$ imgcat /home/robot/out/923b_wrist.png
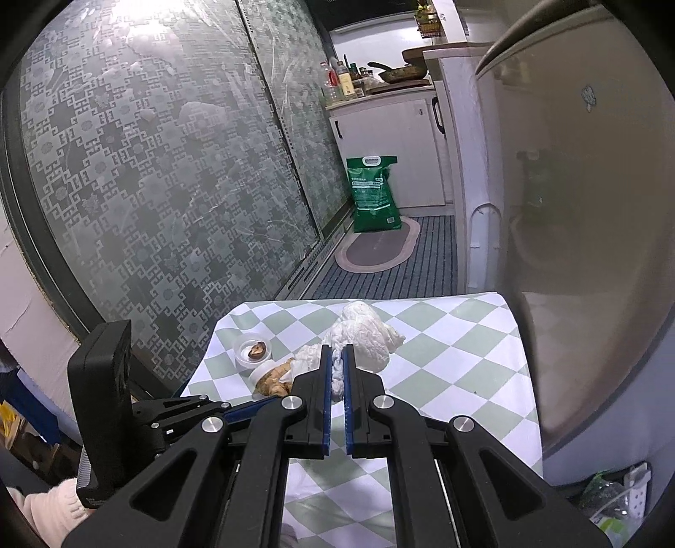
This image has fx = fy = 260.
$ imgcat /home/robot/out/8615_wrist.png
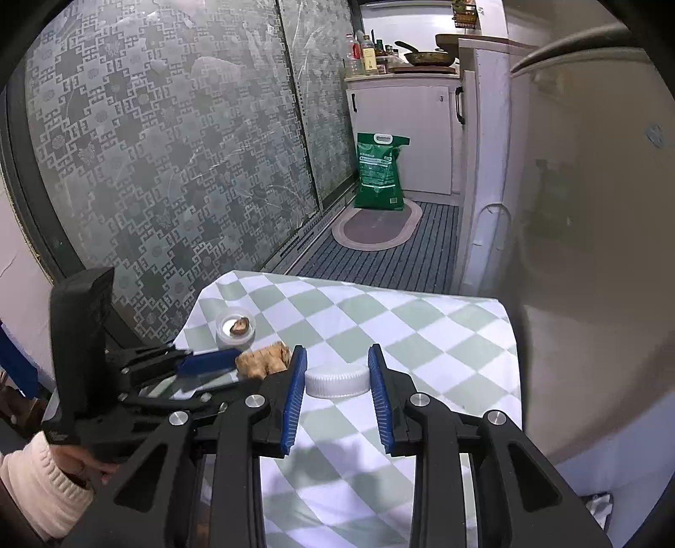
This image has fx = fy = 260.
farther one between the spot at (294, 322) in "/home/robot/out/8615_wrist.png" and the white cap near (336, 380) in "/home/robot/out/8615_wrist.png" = spot at (294, 322) in "/home/robot/out/8615_wrist.png"
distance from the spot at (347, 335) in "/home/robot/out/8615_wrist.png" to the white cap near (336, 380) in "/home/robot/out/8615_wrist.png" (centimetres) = 11
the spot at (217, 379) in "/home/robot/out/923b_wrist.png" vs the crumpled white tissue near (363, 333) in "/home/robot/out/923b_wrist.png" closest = crumpled white tissue near (363, 333) in "/home/robot/out/923b_wrist.png"
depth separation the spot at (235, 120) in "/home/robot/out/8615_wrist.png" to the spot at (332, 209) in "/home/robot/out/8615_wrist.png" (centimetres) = 64
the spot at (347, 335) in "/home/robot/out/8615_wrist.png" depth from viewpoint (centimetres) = 21
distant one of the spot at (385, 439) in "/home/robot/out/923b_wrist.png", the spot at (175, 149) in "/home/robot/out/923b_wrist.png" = spot at (175, 149) in "/home/robot/out/923b_wrist.png"
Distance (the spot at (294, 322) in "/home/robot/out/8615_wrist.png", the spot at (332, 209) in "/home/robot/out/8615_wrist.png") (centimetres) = 108
